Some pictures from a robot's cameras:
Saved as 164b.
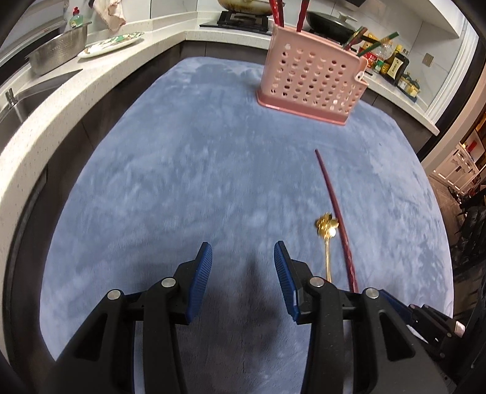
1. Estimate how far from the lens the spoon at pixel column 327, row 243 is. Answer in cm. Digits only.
18.9
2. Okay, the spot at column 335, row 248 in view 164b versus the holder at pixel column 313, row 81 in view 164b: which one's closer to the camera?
spot at column 335, row 248 in view 164b
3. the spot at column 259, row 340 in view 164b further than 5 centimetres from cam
Yep
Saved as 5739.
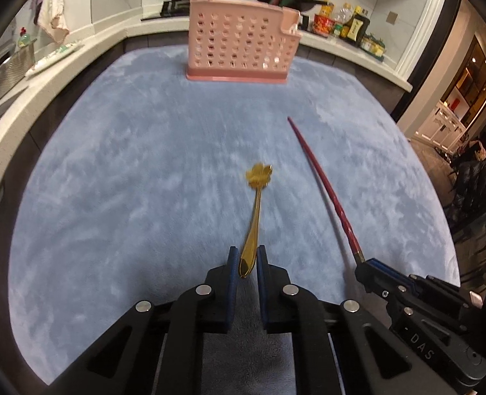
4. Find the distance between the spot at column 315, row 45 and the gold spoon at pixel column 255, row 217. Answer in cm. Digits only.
73.3
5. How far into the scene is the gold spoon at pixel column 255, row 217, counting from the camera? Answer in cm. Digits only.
17.2
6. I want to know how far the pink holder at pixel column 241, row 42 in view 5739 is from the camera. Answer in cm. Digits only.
23.8
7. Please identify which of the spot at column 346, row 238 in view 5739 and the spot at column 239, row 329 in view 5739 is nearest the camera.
spot at column 239, row 329 in view 5739
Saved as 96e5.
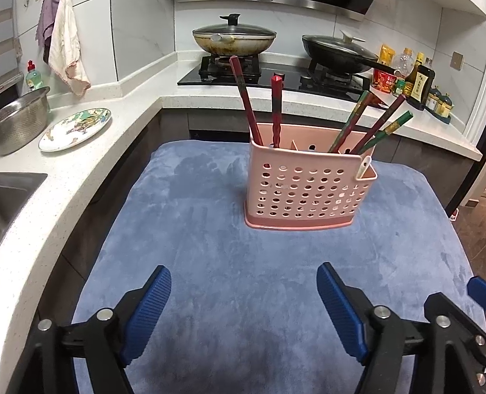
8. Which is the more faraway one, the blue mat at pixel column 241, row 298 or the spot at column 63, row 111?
spot at column 63, row 111
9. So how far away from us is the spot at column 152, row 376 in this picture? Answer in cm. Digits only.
19.0
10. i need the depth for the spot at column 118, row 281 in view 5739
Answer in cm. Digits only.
12.6
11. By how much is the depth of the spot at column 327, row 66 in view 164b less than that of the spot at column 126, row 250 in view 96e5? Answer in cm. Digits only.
8.9
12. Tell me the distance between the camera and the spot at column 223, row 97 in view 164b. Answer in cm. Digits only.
29.7
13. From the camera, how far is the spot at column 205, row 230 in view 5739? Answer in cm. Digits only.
16.2
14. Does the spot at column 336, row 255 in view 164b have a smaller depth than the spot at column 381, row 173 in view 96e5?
Yep
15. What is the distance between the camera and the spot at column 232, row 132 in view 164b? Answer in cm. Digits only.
25.0
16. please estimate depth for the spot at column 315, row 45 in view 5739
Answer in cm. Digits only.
53.9
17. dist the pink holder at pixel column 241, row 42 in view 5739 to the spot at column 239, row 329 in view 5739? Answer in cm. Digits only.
35.5
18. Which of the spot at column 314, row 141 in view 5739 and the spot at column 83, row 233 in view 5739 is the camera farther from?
spot at column 314, row 141 in view 5739
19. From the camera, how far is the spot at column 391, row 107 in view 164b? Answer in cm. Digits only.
59.0
